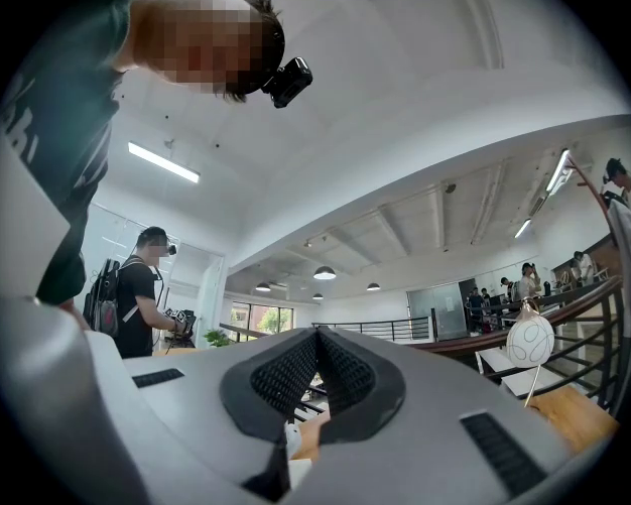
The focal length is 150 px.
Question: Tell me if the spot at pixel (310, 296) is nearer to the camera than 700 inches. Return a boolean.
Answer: true

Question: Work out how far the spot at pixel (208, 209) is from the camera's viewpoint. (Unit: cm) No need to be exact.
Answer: About 298 centimetres from the camera.

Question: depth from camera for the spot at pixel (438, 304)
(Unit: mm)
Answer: I'd say 5314 millimetres.

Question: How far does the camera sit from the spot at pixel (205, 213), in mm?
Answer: The depth is 2927 millimetres.

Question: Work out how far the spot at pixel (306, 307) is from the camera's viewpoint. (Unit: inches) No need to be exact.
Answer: The camera is 314 inches from the spot at pixel (306, 307).

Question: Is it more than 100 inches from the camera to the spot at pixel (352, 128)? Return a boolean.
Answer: false

